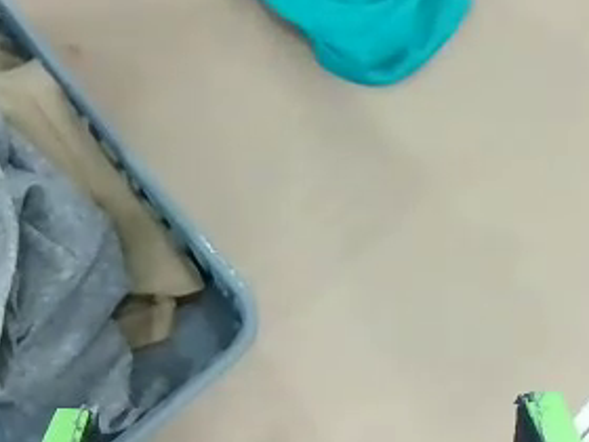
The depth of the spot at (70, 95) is 0.369 m.
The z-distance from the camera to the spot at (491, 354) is 0.475 m.
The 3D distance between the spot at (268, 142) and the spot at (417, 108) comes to 0.101 m.
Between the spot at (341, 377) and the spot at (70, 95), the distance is 0.237 m.
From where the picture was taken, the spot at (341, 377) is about 0.471 m away.
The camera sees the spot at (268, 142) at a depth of 0.491 m.
